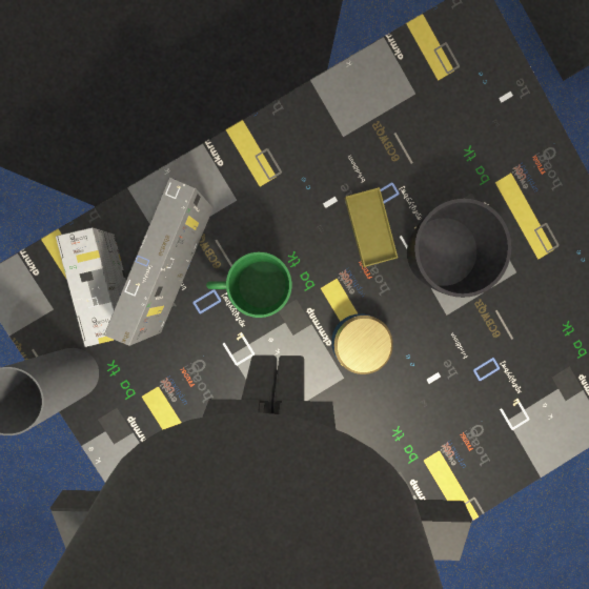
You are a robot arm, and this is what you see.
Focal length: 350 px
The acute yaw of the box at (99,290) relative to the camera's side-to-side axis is 77 degrees.
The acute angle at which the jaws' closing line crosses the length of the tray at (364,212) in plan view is 74 degrees.
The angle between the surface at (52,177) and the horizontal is 90 degrees.
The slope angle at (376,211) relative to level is 1 degree.
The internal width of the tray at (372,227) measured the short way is 4.9 centimeters.
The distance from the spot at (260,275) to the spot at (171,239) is 14.8 centimeters.
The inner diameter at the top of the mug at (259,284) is 7.6 centimeters.
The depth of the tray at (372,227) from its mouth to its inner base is 0.8 centimeters.
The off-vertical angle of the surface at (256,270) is 89 degrees.
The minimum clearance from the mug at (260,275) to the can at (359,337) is 8.8 centimeters.
